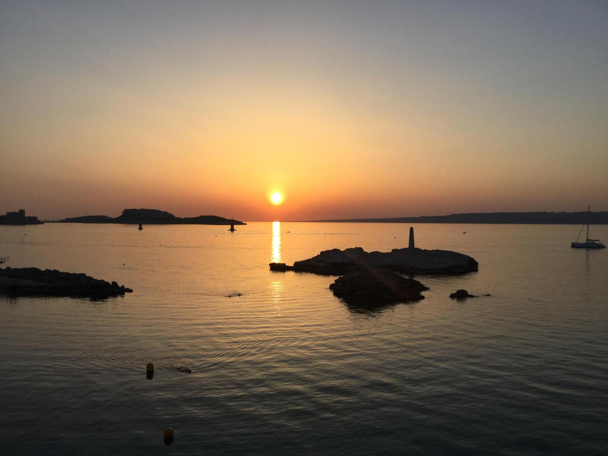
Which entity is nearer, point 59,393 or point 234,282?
point 59,393

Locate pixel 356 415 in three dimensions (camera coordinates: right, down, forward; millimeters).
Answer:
(2275, 8190, 19016)

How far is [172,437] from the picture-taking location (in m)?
16.8

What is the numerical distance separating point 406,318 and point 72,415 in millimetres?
29890

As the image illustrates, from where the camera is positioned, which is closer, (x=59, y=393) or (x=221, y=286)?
(x=59, y=393)

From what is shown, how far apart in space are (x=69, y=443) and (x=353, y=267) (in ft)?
174

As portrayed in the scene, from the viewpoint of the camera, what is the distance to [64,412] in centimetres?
1914

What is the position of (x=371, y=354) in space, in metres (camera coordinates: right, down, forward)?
(4.48, 8.36, 28.86)

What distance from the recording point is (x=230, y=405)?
20.0m

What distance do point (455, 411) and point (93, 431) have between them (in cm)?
1535

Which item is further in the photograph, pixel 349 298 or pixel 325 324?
pixel 349 298

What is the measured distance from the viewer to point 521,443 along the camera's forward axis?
16.8 metres

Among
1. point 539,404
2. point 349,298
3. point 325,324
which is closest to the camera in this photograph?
point 539,404

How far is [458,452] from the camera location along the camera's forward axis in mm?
16078

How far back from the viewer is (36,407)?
19.7 metres

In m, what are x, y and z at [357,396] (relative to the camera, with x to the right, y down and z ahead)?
(2.58, 8.18, 21.16)

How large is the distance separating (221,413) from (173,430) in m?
2.38

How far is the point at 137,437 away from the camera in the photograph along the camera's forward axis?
55.8 feet

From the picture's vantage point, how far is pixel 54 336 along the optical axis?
33.2 meters

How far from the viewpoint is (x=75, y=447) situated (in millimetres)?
16234

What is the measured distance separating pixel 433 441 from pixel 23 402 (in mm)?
18249

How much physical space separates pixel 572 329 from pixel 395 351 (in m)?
17.5

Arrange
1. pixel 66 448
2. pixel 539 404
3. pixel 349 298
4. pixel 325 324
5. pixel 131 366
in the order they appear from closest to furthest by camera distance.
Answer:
pixel 66 448 → pixel 539 404 → pixel 131 366 → pixel 325 324 → pixel 349 298
